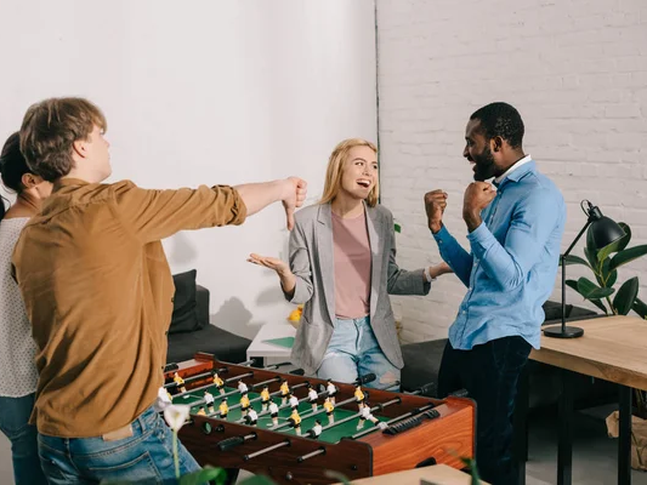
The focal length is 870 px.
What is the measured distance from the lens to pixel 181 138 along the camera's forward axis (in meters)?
5.78

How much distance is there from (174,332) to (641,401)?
2712 millimetres

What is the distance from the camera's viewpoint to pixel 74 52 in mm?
5351

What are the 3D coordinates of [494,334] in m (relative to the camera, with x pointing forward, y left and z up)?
(2.84, -0.56, -0.30)

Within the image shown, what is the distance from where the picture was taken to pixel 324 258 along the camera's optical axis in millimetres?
3364

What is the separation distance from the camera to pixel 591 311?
4.72 meters

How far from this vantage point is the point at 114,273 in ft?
6.06

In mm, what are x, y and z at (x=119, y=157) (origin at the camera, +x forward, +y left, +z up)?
(5555, 1306, 548)

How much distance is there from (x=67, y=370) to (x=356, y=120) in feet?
15.7

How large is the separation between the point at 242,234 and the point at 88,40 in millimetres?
1652

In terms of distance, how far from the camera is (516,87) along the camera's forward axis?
17.2ft

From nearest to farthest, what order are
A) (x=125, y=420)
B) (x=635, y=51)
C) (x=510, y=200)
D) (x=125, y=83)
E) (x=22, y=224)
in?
(x=125, y=420)
(x=22, y=224)
(x=510, y=200)
(x=635, y=51)
(x=125, y=83)

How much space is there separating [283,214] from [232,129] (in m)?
0.70

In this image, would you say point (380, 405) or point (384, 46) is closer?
point (380, 405)

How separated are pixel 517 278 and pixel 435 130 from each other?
3233mm

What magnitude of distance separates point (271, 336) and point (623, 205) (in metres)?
2.17

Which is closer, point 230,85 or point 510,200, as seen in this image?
point 510,200

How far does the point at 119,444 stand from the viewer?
190cm

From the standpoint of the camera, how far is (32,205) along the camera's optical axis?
98.1 inches

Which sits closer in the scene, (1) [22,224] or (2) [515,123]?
(1) [22,224]

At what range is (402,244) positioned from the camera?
247 inches

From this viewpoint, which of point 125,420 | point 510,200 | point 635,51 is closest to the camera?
point 125,420

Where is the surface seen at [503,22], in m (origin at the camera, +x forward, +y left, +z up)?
(5.30, -1.09, 1.33)
